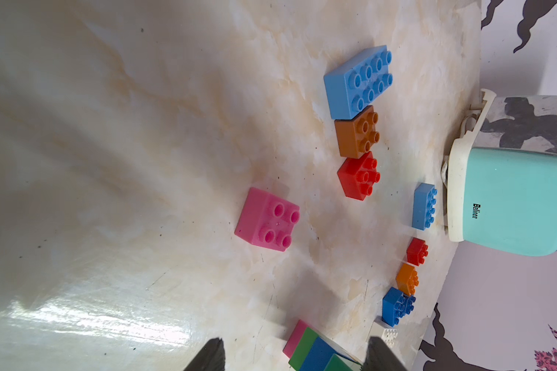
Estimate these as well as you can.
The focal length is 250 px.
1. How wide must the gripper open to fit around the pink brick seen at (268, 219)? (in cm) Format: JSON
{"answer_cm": 3.5}
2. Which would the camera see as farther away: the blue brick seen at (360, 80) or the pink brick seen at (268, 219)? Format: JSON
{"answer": "blue brick"}
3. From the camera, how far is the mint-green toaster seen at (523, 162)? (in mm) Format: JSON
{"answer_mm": 377}
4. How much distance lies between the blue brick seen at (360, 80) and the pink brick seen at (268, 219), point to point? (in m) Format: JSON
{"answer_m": 0.114}
